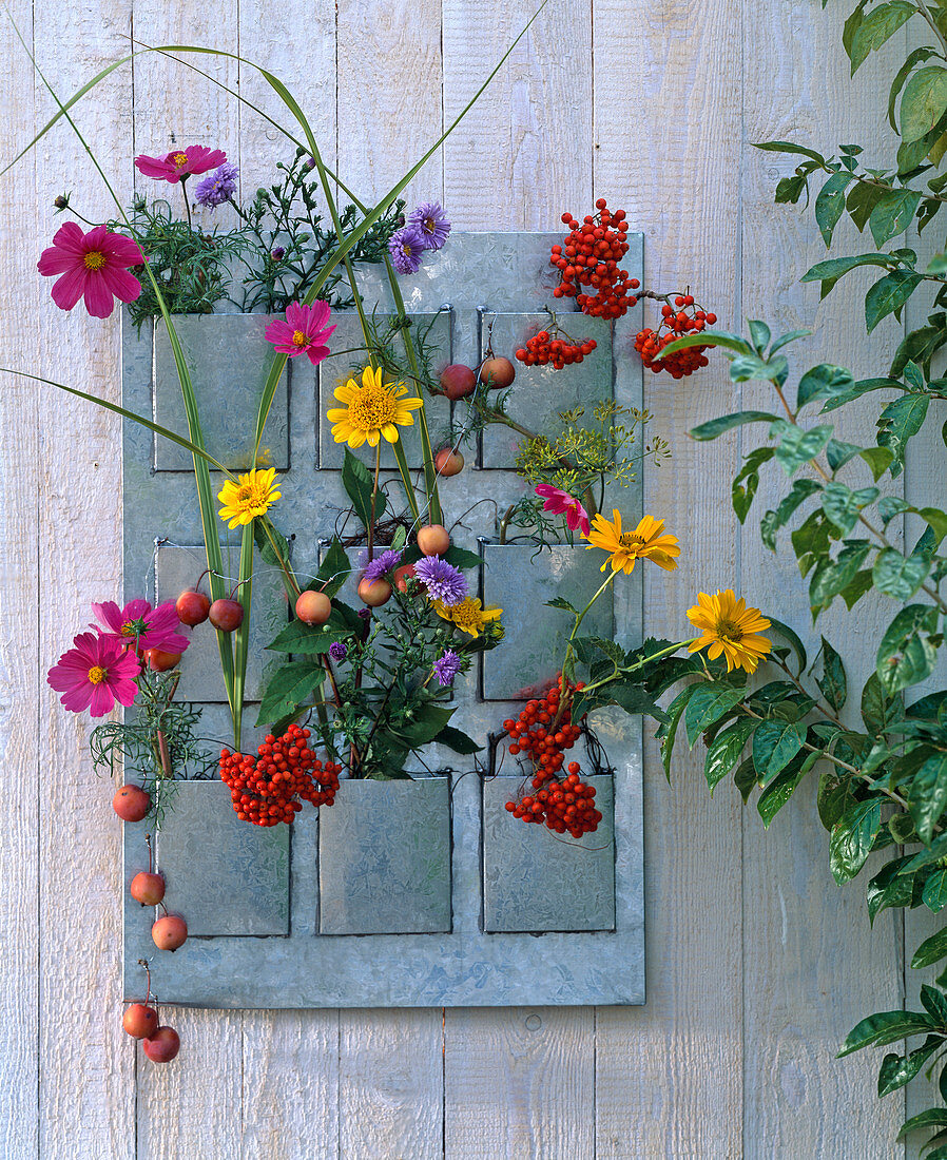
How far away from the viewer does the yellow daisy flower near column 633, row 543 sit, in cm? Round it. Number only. 99
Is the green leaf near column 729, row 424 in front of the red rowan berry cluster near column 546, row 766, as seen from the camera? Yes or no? Yes
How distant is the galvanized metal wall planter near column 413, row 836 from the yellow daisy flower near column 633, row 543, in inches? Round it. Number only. 12
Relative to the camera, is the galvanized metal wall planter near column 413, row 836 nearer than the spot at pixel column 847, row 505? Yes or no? No
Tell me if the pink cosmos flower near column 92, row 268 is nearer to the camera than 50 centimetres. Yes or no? No
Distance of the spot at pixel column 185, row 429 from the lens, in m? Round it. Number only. 1.06
